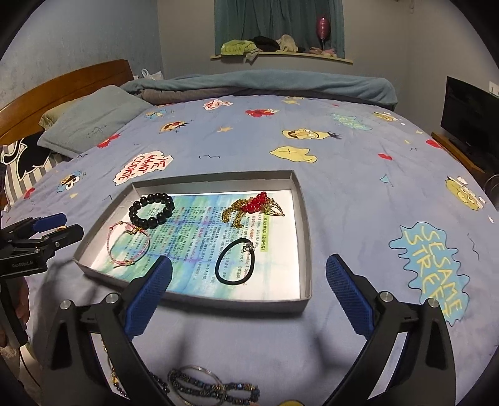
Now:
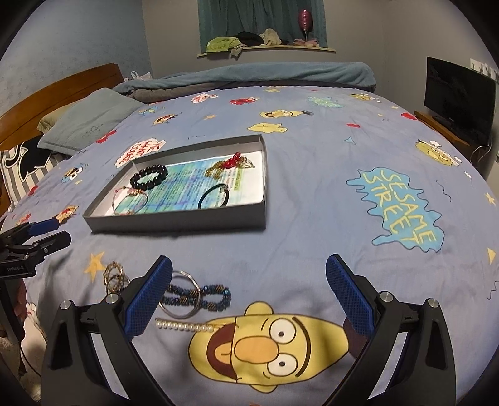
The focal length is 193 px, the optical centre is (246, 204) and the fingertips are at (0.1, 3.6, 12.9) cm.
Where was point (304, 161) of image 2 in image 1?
[342, 210]
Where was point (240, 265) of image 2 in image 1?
[273, 364]
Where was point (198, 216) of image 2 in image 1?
[220, 303]
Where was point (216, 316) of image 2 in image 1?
out of view
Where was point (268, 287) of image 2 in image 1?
[304, 389]
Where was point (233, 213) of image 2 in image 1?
[266, 305]
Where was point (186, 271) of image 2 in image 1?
[206, 367]
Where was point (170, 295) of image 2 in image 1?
[188, 385]
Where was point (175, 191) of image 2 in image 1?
[184, 239]
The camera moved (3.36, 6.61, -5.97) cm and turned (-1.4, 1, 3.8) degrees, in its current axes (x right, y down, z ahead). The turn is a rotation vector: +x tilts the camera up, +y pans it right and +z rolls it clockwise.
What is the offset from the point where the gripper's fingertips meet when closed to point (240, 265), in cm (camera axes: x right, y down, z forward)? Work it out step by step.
Match in image 1: (273, 364)
Lens distortion: too large to triangulate
Depth by eye ≈ 18.0 cm
Right of the camera ≈ -0.6 cm
Down from the camera ≈ 5.9 cm
Offset = (right, down, depth) − fingertips = (-0.6, 5.9, 18.0) − (0.1, 3.6, 12.9) = (-0.7, 2.3, 5.1) cm
Would closing now pinch that exact spot? no
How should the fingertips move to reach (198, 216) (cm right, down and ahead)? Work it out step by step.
Match in image 1: (220, 303)
Lens distortion: too large to triangulate
Depth by eye ≈ 20.3 cm
Right of the camera ≈ -5.2 cm
Down from the camera ≈ 1.2 cm
Offset = (right, down, depth) − fingertips = (-5.2, 1.2, 20.3) − (0.1, 3.6, 12.9) = (-5.3, -2.4, 7.4) cm
Would closing now pinch that exact spot? no
